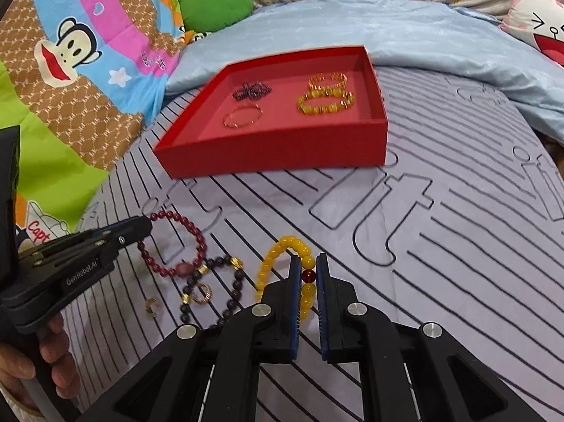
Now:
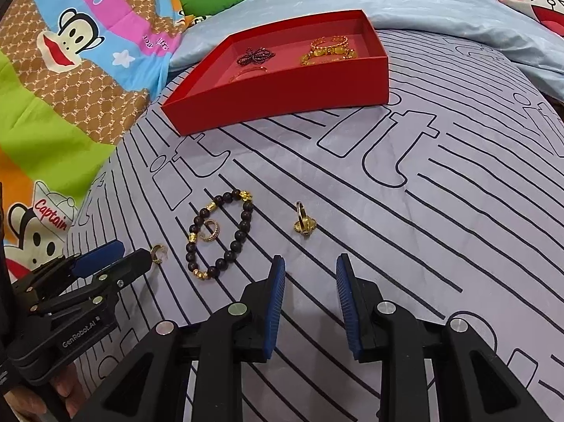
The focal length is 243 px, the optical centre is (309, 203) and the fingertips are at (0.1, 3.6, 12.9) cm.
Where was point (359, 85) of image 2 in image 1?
[355, 147]
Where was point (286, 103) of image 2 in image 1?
[279, 160]
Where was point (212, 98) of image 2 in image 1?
[202, 149]
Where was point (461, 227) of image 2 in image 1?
[444, 308]
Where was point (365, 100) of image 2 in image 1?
[361, 162]
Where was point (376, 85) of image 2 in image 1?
[373, 148]
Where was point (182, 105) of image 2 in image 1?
[171, 152]
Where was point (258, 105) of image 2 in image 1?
[251, 159]
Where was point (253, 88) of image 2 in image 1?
[245, 144]
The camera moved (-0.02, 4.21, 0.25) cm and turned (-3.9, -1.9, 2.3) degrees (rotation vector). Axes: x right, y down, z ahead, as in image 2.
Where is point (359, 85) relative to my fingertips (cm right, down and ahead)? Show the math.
In image 1: (355, 147)
Lens distortion: too large to triangulate
Depth by eye ≈ 19.1 cm
Right of the camera ≈ 4.4 cm
Down from the camera ≈ -10.4 cm
Offset = (right, down, depth) − fingertips = (4.4, -10.4, 19.1) − (0.1, 3.6, 12.9) = (4.3, -14.0, 6.2) cm
Would the fingertips close on that exact spot? no
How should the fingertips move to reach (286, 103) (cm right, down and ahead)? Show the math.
In image 1: (279, 160)
Lens distortion: too large to triangulate
Depth by eye ≈ 21.6 cm
Right of the camera ≈ -2.2 cm
Down from the camera ≈ -9.5 cm
Offset = (right, down, depth) − fingertips = (-2.2, -9.5, 21.6) − (0.1, 3.6, 12.9) = (-2.3, -13.1, 8.7) cm
Would the fingertips close on that exact spot? no
